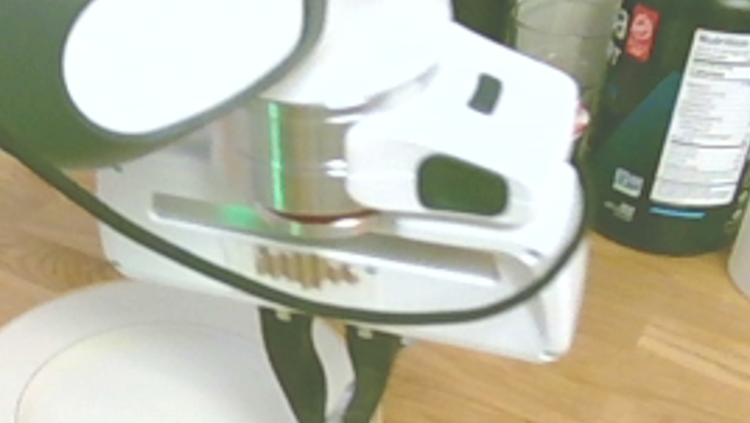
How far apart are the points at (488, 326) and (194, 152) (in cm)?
12.8
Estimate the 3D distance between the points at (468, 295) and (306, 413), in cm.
12.4
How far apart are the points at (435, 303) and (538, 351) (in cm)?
4.2
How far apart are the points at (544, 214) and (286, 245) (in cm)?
10.8
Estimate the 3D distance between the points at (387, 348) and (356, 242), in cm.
6.0
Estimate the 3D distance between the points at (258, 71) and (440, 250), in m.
0.135
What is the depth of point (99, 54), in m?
0.269
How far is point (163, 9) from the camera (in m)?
0.268
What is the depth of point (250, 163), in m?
0.374
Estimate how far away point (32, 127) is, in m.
0.281
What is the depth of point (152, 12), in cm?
26.7
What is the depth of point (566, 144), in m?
0.357
